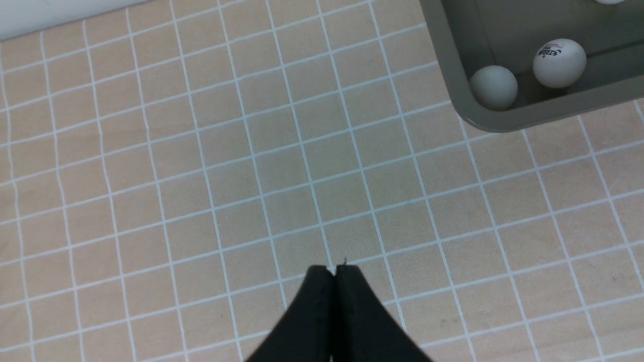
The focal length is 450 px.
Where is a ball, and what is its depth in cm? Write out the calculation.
Position in the image: (560, 58)
Edge pixels: (559, 38), (559, 88)
Size in pixels = 88 - 38 = 50 px
Physical size: about 3.9 cm
Depth = focal length * physical size / size in pixels = 450 * 3.9 / 50 = 35.1 cm
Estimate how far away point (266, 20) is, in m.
0.45
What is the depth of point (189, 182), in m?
0.43
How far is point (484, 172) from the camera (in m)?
0.40
